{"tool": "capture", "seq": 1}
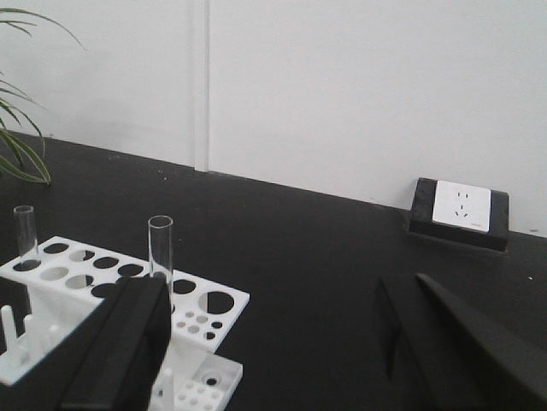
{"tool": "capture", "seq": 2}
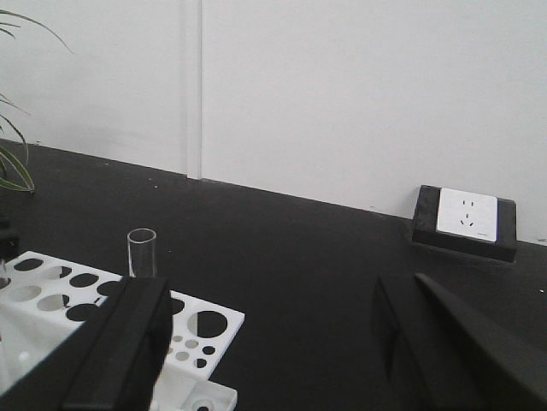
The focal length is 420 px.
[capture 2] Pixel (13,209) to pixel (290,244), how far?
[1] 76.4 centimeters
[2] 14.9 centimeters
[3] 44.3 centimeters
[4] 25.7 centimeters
[3]
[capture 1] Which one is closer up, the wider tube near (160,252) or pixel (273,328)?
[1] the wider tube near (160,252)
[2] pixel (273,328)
[1]
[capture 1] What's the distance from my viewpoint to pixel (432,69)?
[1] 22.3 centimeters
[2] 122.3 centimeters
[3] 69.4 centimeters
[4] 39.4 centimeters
[3]
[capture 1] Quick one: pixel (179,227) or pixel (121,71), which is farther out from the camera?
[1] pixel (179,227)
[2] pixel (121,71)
[2]
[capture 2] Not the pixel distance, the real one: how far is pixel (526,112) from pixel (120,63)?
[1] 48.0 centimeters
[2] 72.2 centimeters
[2]
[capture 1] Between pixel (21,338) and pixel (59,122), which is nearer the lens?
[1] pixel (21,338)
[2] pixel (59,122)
[1]
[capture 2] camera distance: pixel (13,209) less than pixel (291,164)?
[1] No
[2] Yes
[2]
